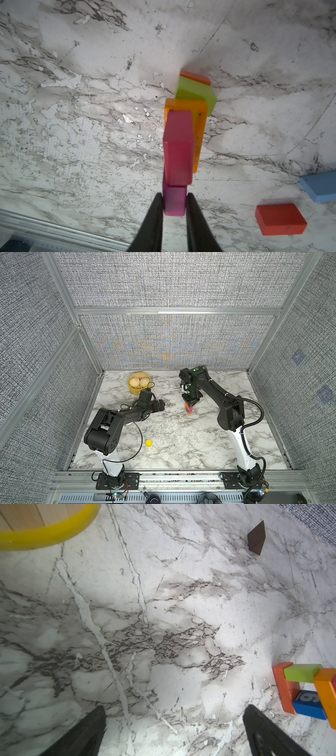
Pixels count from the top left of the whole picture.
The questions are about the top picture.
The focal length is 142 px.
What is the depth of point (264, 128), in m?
0.166
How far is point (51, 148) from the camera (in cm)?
19.3
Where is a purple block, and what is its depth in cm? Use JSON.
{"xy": [174, 203], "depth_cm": 8.7}
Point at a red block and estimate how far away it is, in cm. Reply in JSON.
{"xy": [281, 219], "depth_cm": 21.9}
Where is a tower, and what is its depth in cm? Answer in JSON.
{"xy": [183, 139], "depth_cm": 6.7}
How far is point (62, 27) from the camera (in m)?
0.123
